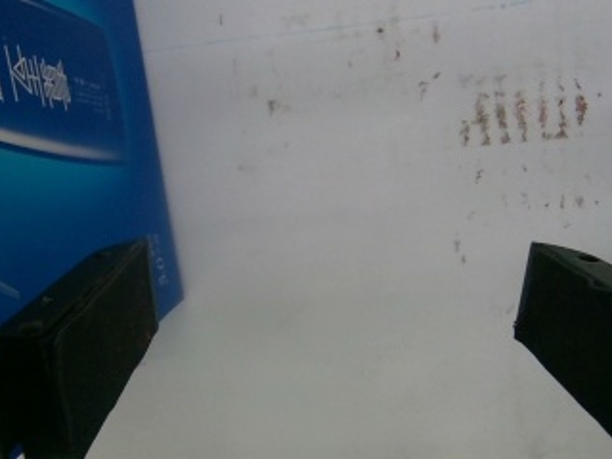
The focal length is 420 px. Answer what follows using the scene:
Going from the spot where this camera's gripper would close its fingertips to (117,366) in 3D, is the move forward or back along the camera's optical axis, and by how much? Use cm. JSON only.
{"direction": "back", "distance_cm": 3.3}

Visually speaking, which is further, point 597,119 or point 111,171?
point 597,119

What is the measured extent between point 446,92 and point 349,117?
5.9 centimetres

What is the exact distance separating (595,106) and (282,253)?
20.6 cm

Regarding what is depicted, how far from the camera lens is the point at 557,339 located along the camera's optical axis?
8.7 centimetres

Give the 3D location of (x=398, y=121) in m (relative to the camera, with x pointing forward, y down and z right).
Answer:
(0.252, -0.065, 0.056)

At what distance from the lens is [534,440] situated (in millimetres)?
288

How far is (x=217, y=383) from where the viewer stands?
0.952 ft

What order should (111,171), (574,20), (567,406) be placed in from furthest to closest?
1. (567,406)
2. (574,20)
3. (111,171)

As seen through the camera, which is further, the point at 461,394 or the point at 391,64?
the point at 461,394

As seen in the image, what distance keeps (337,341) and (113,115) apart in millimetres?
194

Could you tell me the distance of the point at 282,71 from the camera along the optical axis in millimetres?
249

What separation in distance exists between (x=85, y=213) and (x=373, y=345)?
195mm

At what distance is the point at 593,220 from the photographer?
0.26m

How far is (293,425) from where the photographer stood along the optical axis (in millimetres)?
294

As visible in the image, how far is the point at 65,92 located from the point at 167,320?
166mm

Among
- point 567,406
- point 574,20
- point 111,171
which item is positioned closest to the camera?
point 111,171

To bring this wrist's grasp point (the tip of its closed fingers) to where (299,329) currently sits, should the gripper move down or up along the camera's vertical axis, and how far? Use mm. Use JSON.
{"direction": "down", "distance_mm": 61}

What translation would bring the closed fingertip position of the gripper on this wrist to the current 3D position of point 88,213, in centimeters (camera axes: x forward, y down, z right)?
(6.5, -1.4, -10.2)

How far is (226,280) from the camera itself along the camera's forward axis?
0.28 meters

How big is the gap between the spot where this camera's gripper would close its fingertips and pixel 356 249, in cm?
15.7

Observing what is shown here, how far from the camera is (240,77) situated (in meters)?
0.25

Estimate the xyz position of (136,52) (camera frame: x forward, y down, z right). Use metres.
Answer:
(0.241, -0.105, -0.101)

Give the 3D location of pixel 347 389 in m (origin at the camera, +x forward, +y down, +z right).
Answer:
(0.287, 0.110, 0.028)

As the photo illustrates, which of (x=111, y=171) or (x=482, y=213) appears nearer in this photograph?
(x=111, y=171)

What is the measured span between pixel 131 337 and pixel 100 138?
138 mm

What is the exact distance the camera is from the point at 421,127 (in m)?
0.25
